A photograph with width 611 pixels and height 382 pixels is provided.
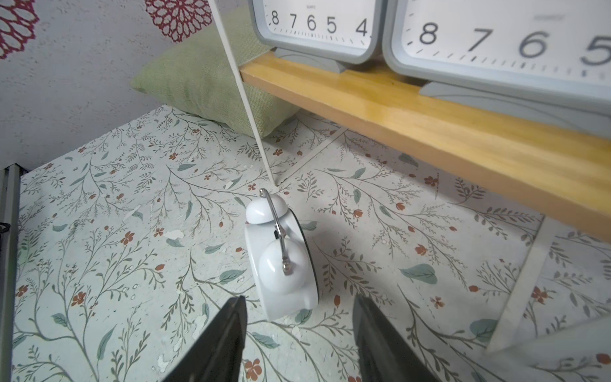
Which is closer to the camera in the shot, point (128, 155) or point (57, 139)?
point (128, 155)

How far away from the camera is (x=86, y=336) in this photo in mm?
234

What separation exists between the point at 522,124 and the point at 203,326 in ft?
0.96

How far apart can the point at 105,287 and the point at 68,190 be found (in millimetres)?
255

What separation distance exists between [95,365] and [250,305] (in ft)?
0.52

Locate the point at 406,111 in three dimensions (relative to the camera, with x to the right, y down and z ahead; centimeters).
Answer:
(6.1, -4.5, 13.5)

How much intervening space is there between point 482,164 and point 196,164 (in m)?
0.40

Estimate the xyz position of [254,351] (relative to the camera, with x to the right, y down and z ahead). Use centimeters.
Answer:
(-4.8, 14.0, 21.0)

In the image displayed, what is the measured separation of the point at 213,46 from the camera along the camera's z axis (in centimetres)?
37.5

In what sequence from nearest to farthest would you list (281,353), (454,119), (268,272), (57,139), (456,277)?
(454,119), (268,272), (281,353), (456,277), (57,139)

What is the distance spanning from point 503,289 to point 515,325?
2.8cm

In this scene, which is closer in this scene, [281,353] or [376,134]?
[376,134]

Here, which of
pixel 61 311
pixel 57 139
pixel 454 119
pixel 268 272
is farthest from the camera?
pixel 57 139

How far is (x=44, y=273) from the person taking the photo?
289mm

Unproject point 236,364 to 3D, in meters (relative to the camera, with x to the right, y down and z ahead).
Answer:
(-0.028, 0.066, 0.091)

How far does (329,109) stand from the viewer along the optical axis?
15.3cm

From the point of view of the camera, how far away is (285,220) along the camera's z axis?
18.8 centimetres

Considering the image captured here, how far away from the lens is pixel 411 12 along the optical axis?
132mm

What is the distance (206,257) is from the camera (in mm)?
275

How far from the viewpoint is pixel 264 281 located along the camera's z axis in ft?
0.51

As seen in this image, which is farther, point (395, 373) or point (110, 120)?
point (110, 120)

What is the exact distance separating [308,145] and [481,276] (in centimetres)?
27.8

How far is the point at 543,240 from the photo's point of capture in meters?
0.23
